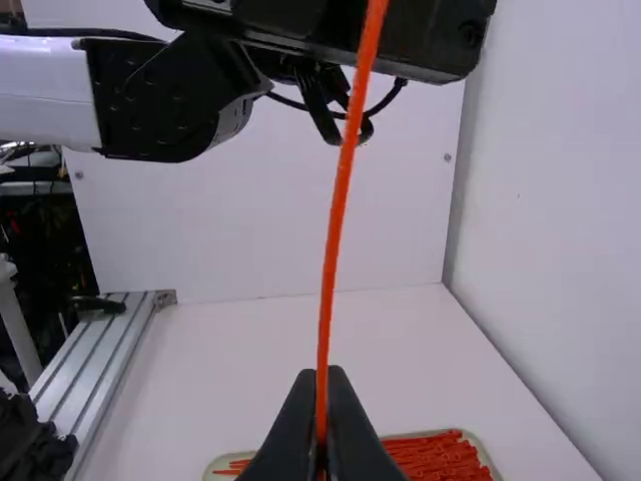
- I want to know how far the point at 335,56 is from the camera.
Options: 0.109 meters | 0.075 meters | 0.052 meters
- 0.109 meters
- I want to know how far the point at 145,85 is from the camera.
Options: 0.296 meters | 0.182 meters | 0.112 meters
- 0.182 meters
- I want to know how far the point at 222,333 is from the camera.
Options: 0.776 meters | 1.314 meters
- 0.776 meters
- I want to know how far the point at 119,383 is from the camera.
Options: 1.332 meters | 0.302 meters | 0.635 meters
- 0.635 meters
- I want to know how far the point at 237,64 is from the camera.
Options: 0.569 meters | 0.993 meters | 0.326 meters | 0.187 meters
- 0.187 meters
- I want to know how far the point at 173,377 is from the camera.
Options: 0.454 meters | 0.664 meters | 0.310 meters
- 0.664 meters
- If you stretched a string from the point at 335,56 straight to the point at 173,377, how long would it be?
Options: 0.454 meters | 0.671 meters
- 0.671 meters
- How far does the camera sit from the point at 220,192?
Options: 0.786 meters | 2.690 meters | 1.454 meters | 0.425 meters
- 0.786 meters
